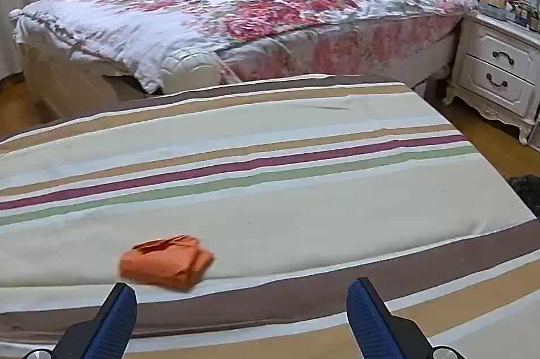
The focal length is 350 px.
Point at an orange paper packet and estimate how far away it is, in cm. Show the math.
Position in the image: (177, 261)
Opposite edges: (161, 285), (171, 237)
Size in the image = sqrt((171 - 161)^2 + (285 - 237)^2) = 49 px
True size ≈ 3.2 cm
Distance from the camera = focal length * true size / size in the image = 350 * 3.2 / 49 = 22.9 cm
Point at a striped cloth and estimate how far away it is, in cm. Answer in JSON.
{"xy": [313, 184], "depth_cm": 27.6}
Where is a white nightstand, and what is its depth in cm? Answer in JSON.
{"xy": [503, 63], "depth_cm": 127.0}
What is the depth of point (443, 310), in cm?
18.7
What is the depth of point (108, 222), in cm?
25.5
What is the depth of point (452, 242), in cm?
22.3
